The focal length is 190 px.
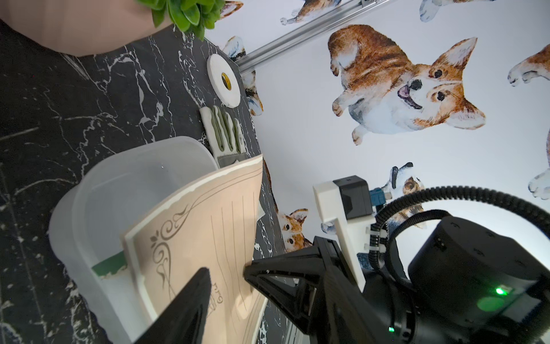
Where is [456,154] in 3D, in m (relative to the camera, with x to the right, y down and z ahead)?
(0.484, -0.033, 0.494)

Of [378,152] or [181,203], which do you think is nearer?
[181,203]

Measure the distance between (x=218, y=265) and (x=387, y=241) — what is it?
0.531 ft

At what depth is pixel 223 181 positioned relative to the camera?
0.15 m

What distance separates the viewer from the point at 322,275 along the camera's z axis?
0.17 m

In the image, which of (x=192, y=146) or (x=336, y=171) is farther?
(x=336, y=171)

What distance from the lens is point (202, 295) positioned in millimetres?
86

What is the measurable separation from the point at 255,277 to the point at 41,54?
0.893 ft

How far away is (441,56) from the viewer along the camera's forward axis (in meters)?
0.48

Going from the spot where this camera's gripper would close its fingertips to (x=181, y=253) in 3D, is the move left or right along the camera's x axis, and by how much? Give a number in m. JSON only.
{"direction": "left", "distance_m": 0.057}

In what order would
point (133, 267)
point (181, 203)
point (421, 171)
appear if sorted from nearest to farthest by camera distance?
point (133, 267)
point (181, 203)
point (421, 171)

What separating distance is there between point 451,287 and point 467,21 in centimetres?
62.2

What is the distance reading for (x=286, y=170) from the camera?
0.65 metres

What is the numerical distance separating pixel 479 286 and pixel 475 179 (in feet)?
1.72

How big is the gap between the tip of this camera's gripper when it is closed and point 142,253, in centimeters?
6.6

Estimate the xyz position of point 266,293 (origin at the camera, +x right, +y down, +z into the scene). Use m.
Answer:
(-0.003, 0.119, 0.196)

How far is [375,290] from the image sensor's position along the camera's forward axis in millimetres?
175

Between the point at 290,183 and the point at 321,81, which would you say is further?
the point at 290,183

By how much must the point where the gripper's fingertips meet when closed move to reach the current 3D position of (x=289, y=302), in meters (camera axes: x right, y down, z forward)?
(0.021, 0.076, 0.099)

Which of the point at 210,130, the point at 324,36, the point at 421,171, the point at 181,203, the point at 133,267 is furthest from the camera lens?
the point at 324,36

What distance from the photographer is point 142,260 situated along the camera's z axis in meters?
0.10

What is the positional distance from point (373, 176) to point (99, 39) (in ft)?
2.03

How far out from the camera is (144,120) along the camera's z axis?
0.812 ft

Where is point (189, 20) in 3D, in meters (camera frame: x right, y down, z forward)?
(-0.060, -0.104, 0.145)

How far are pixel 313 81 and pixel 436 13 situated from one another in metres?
0.32

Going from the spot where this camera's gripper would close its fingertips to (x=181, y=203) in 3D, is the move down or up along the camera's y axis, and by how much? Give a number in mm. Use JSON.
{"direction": "up", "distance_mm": 30}

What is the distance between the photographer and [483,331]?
140mm
